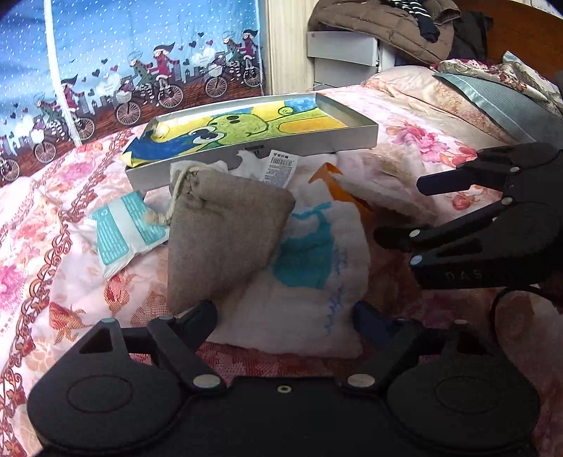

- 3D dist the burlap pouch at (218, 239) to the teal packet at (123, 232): 13.3 cm
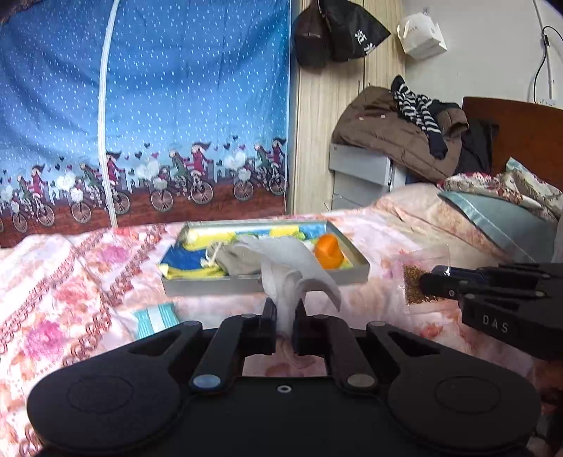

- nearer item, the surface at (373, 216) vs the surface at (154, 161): the surface at (373, 216)
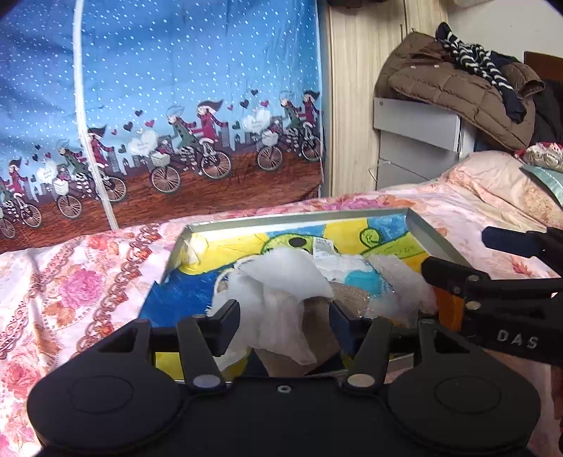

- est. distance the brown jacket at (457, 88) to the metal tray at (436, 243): 62.5 cm
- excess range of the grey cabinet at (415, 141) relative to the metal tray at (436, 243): 49.7 cm
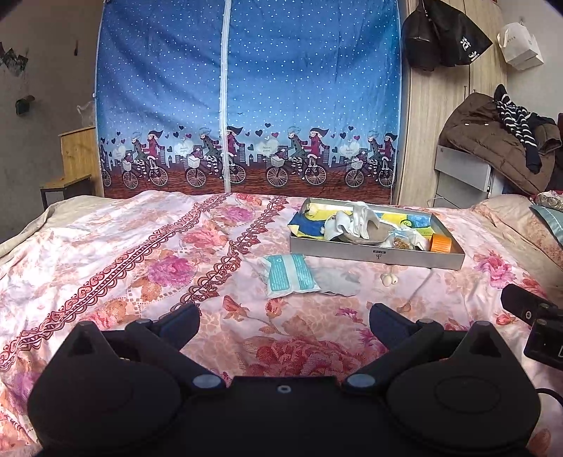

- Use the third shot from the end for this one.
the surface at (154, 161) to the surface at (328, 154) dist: 89.1 cm
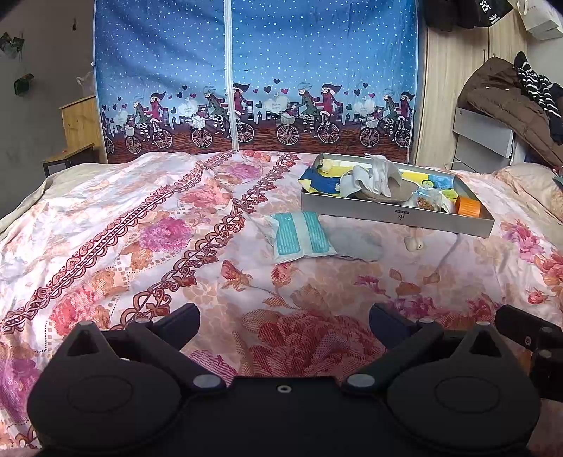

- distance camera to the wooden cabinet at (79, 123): 121.6 cm
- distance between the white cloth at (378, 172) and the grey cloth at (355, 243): 15.1 cm
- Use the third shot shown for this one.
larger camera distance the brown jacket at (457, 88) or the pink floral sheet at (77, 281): the brown jacket
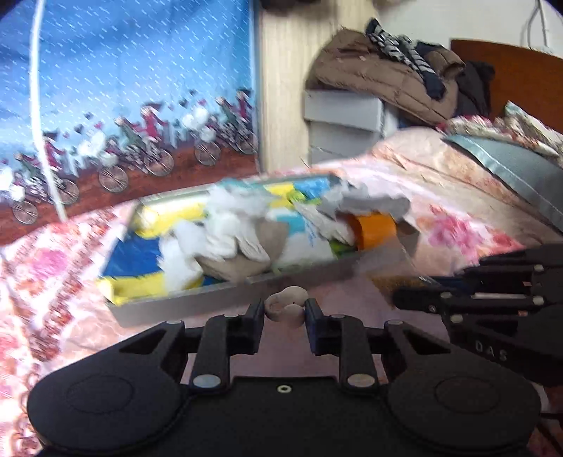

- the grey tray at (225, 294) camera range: 24.9 cm
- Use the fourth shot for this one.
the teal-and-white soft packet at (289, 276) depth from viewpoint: 41.7 cm
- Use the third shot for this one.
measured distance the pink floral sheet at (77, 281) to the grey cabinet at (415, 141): 107.8 cm
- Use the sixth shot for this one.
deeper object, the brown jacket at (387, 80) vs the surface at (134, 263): the brown jacket at (387, 80)
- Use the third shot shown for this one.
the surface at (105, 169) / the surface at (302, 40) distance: 87.9 cm
